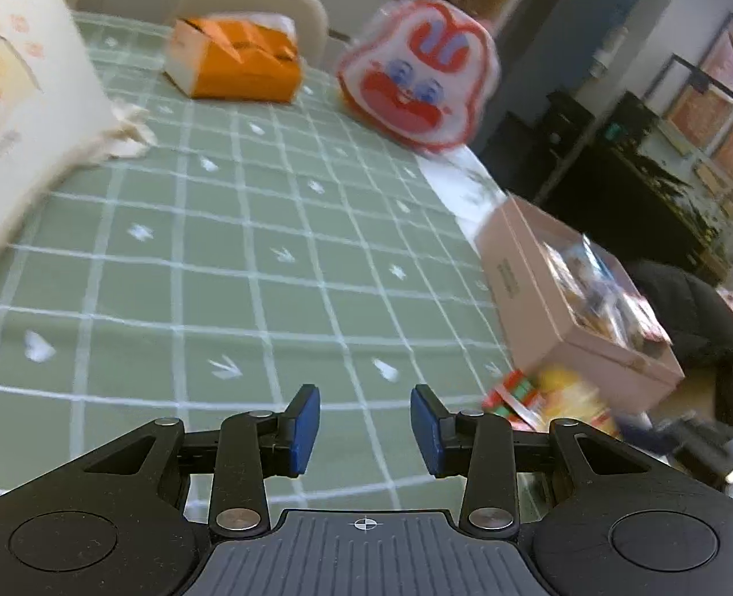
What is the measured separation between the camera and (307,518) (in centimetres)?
6.1

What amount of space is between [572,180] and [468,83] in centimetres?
196.2

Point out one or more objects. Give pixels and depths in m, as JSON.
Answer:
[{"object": "orange tissue box", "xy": [233, 62], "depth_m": 0.396}, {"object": "green checked tablecloth", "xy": [247, 268], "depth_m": 0.272}, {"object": "red-and-white rabbit-face bag", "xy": [420, 83], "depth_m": 0.524}]

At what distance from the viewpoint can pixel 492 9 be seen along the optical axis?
1.226 meters

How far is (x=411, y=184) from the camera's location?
49.5cm

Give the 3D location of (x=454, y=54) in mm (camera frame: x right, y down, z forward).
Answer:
(120, -326, 502)

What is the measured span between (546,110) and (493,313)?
2517 millimetres

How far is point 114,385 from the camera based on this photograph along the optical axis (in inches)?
6.83

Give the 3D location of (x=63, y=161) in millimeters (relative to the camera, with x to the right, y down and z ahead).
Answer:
(-201, -90, 222)

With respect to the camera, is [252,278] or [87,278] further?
[252,278]

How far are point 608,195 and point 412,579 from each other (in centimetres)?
235.6

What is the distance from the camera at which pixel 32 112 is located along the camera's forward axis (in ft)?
0.596

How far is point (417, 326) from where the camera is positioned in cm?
31.3

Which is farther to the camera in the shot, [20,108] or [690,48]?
[690,48]

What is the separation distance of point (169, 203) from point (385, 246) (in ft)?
0.598

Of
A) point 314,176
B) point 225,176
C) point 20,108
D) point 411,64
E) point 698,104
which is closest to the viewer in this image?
point 20,108

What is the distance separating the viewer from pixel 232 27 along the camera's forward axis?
391 millimetres

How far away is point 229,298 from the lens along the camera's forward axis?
0.811 ft
